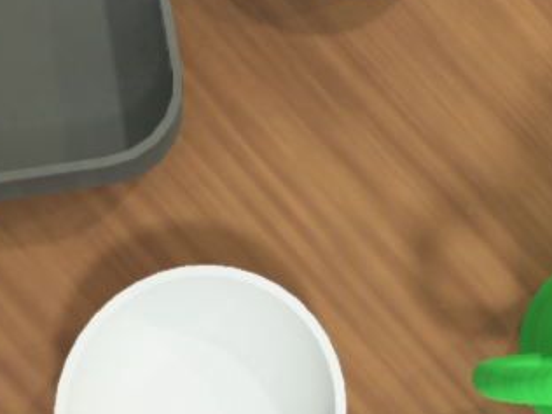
Measured from the camera, pixel (217, 21) is 27.2 cm away.
Measured from the camera, pixel (205, 320) is 24.7 cm away.
Measured from the camera, pixel (376, 172) is 26.9 cm away.
Measured from the camera, pixel (203, 44) is 27.0 cm away.
Measured from the camera, pixel (358, 332) is 25.8 cm away.
Measured from the camera, pixel (271, 107) is 26.9 cm away.
Pixel (203, 44) lies at a distance from pixel (358, 332) of about 11.9 cm.
